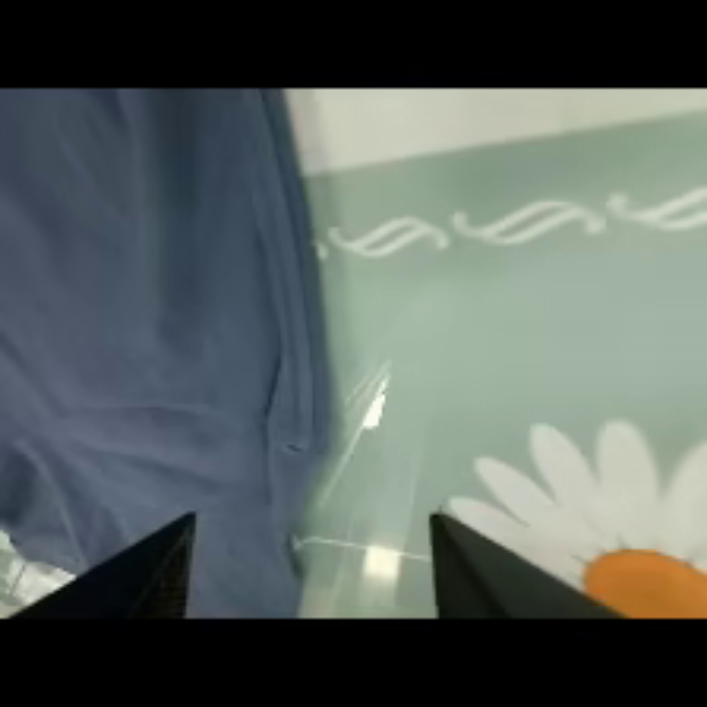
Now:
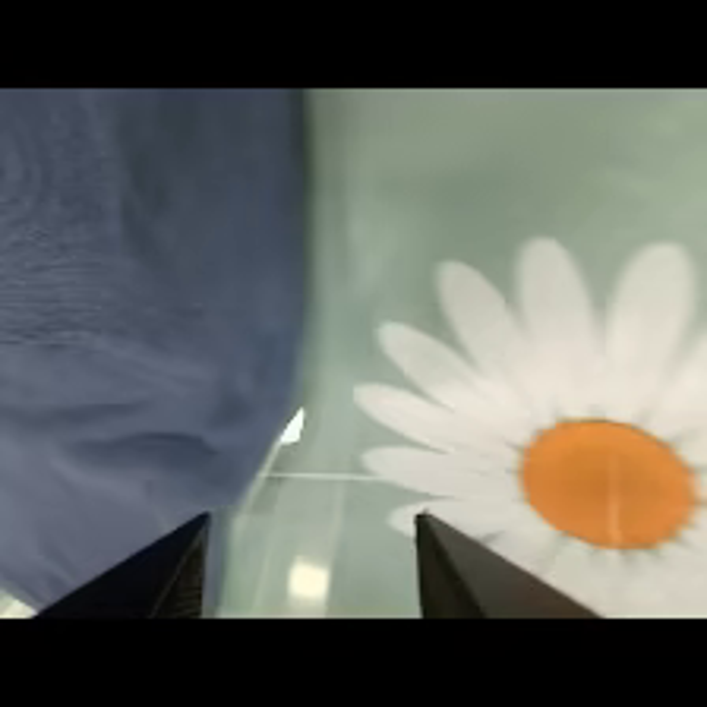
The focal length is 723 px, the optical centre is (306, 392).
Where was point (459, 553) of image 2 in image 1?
on the gripper
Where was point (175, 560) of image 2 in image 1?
on the gripper
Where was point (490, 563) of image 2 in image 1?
on the gripper
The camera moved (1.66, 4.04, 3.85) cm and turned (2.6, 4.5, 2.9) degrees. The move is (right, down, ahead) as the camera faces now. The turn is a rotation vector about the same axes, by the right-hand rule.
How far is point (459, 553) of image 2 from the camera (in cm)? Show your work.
Match in image 1: it moves with the camera, so can't triangulate
Depth ≈ 16.5 cm
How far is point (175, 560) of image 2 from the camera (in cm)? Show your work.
Match in image 1: it moves with the camera, so can't triangulate
Depth ≈ 16.0 cm
